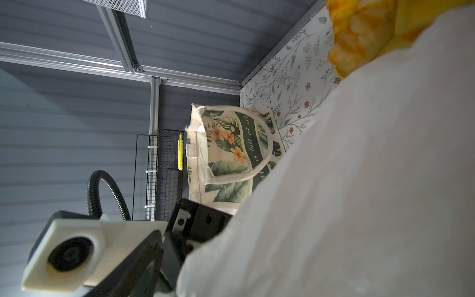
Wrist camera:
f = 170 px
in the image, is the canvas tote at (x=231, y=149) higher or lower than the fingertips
higher
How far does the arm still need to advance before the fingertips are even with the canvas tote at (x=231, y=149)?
about 0.251 m
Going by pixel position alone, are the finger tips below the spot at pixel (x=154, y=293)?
no
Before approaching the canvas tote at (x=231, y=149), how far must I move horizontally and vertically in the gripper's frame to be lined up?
0.009 m right / 0.080 m down
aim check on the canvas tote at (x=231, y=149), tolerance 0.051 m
no
